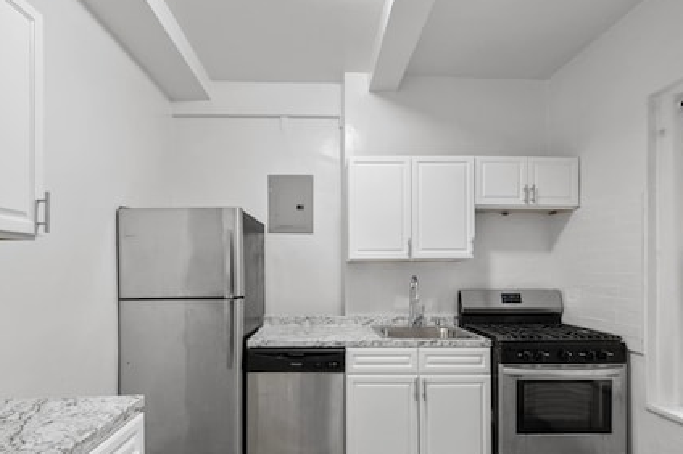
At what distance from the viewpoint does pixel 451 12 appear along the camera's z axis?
2.80 m

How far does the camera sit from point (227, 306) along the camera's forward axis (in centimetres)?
275

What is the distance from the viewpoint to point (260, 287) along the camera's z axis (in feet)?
11.2

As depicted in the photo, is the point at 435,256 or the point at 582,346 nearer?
the point at 582,346

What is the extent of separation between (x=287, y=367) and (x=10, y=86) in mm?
2038

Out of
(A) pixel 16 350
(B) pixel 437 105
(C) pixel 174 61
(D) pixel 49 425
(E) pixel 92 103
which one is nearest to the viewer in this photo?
(D) pixel 49 425

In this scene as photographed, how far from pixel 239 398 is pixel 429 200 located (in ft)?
6.05

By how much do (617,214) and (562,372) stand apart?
1.03 meters

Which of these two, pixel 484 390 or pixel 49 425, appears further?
pixel 484 390

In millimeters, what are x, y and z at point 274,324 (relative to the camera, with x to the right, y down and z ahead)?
(-527, 774, 3541)

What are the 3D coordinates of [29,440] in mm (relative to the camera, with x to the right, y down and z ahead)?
(-791, 543, 1104)

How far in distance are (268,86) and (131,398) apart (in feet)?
9.41

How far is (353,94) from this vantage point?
3.64 meters

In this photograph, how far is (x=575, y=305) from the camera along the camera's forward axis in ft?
10.9

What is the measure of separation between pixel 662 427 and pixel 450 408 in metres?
1.12

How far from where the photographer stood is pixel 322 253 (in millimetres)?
3732

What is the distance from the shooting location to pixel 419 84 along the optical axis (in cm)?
371

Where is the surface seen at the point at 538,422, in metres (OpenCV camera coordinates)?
(1.19, 1.19, 2.71)

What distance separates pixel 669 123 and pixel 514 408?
1.81 meters

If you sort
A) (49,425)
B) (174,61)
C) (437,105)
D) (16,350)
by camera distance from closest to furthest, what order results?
(49,425), (16,350), (174,61), (437,105)

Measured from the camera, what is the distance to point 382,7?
2767mm

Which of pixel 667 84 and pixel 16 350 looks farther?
pixel 667 84

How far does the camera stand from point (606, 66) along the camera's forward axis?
119 inches
